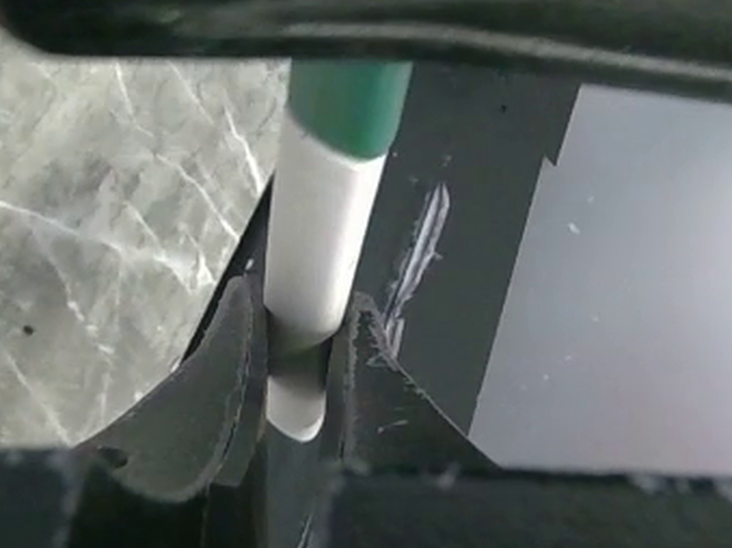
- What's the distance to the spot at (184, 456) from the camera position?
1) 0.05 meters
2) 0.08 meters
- 2) 0.08 meters
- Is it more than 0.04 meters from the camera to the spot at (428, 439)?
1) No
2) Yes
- 2) Yes
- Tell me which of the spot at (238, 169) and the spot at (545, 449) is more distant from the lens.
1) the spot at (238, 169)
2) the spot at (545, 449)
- 2) the spot at (545, 449)
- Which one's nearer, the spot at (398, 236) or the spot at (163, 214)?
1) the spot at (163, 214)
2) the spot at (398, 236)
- 1) the spot at (163, 214)
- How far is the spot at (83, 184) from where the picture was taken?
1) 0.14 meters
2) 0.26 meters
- 2) 0.26 meters
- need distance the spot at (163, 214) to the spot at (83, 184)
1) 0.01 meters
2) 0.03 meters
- 2) 0.03 meters
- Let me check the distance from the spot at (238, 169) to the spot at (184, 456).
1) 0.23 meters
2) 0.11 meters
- 1) 0.23 meters
